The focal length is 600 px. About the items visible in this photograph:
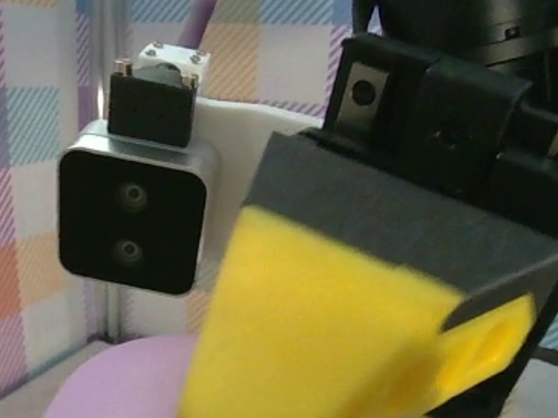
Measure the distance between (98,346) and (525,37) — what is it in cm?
74.3

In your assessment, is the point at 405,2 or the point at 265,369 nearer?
the point at 265,369

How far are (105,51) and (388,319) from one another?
30.44 inches

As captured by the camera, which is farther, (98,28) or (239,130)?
(98,28)

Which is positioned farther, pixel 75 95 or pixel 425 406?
pixel 75 95

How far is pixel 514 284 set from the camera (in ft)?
0.294

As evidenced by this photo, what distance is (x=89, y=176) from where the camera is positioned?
0.158m

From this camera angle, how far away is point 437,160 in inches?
5.13

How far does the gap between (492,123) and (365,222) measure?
4.6 centimetres

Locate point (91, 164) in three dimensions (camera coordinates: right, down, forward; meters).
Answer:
(-0.050, -0.012, 0.157)

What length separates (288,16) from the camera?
0.732 metres

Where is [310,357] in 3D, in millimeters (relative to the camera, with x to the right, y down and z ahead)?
(4, 20, 78)

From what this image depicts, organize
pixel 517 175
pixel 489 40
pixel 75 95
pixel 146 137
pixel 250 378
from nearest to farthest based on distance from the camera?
pixel 250 378 → pixel 517 175 → pixel 146 137 → pixel 489 40 → pixel 75 95

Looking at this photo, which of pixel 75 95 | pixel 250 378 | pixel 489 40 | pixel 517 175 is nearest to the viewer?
pixel 250 378

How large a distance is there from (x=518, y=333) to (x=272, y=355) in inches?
1.86

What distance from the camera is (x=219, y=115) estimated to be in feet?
0.553

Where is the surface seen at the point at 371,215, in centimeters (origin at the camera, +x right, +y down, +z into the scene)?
(1.4, 0.1, 9.6)

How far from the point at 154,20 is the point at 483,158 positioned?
72.7 cm

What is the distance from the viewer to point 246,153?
6.70 inches

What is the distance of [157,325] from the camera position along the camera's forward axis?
870 mm

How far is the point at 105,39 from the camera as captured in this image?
0.777 meters

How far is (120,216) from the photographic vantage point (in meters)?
0.163
